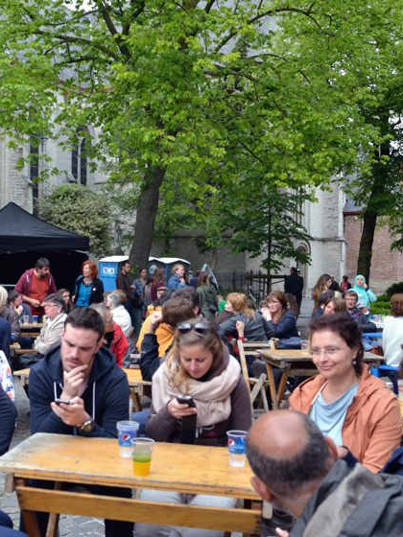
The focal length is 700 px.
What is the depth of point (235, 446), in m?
3.211
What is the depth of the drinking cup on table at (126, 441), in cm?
329.9
